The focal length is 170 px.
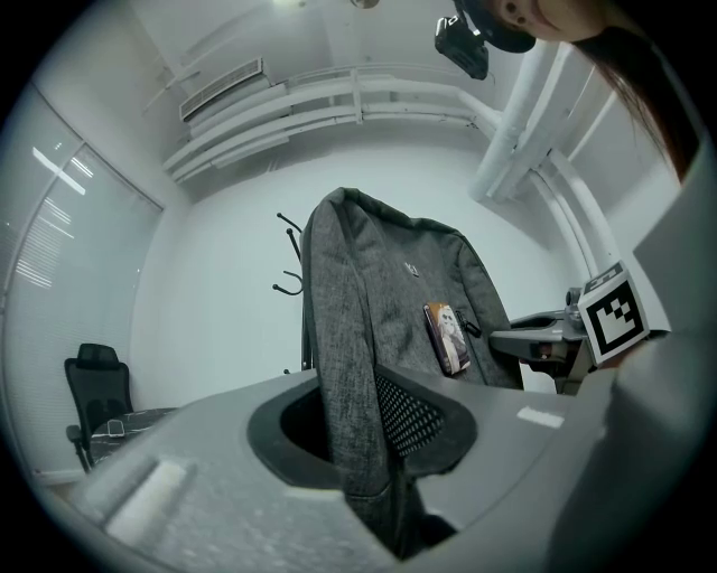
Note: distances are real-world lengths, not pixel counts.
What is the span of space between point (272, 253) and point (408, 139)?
169.0 centimetres

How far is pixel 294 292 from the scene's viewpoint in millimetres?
932

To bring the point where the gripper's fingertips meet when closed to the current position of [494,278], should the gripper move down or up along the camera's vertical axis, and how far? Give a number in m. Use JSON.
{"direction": "up", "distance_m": 0.096}

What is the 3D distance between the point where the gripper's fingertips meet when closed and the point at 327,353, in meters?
0.038

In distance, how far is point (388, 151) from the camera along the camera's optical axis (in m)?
1.294

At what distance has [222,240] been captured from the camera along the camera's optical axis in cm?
116.1

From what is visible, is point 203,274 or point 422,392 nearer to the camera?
point 422,392

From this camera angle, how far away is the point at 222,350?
33.66 inches

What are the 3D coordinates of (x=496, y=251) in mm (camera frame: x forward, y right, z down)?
(893, 883, -219)

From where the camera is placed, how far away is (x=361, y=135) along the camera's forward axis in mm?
1426

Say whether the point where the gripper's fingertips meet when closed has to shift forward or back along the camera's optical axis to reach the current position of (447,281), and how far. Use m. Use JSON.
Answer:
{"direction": "forward", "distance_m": 0.112}

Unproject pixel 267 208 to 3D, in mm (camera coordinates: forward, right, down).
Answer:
(1197, -741, -621)

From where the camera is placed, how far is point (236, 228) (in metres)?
1.176

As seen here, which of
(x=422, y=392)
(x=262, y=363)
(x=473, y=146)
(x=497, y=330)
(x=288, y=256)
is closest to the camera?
(x=422, y=392)

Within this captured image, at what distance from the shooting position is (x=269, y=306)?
91.7 centimetres

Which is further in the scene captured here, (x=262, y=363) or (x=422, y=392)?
(x=262, y=363)

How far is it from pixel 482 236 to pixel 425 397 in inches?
48.19

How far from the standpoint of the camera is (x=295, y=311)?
894mm

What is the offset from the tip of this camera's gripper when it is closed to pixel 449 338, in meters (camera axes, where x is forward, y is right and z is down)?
(0.044, 0.083, 0.000)

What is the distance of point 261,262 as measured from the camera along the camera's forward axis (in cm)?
102.6

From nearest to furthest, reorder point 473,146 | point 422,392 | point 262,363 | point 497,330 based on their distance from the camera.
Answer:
point 422,392 < point 497,330 < point 262,363 < point 473,146

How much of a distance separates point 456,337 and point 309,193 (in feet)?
4.549

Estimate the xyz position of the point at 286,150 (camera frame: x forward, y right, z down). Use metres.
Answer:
(1.495, -0.808, -1.505)

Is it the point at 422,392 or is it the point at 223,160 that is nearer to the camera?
the point at 422,392

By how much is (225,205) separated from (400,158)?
171.4cm

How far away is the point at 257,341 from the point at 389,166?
1.603 metres

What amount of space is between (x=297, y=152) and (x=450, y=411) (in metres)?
2.118
